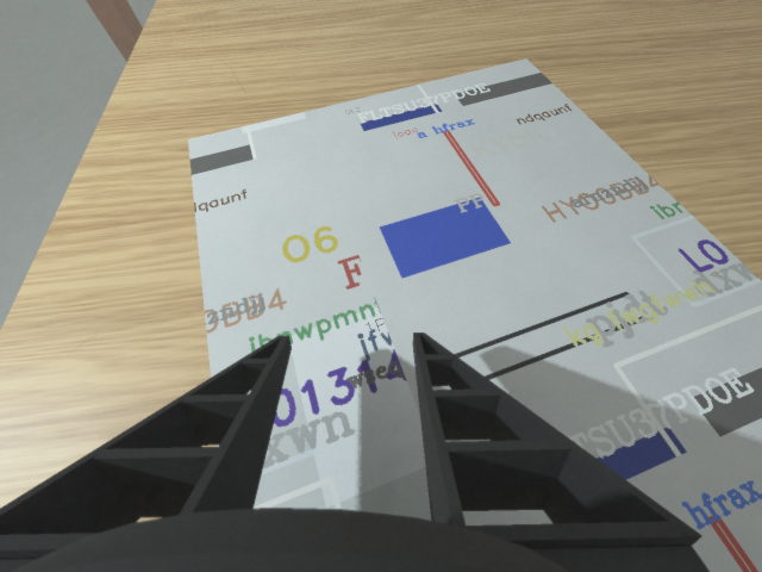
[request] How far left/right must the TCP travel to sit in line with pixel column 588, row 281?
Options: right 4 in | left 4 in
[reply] right 4 in
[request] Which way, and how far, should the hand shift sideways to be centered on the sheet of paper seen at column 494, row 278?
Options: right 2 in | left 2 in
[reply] right 2 in
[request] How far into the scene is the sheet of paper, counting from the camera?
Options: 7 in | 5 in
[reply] 5 in
